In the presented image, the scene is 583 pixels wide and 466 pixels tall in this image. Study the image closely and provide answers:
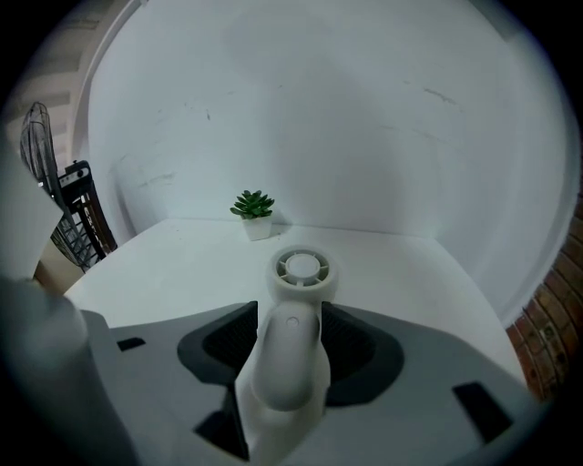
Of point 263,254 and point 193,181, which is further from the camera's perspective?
point 193,181

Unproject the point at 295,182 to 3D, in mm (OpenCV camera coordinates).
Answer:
(8, -99, 248)

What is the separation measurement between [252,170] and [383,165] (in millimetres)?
242

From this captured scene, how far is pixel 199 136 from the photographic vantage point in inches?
9.21

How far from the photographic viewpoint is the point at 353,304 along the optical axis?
13.0cm

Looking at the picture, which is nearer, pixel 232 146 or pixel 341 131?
pixel 341 131

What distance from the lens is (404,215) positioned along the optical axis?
226mm

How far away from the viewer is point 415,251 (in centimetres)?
19.8

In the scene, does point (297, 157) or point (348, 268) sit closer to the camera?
point (348, 268)

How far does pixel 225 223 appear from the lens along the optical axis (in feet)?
1.014

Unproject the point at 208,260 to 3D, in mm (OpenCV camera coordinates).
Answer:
(-131, 40, 196)

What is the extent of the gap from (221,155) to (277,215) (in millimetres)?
177

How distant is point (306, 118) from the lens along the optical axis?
191 mm

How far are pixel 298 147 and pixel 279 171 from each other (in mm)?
56

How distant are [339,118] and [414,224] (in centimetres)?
24.9

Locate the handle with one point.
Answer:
(290, 355)

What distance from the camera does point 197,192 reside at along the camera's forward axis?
11.92 inches

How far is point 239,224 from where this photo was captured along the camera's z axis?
30.2cm
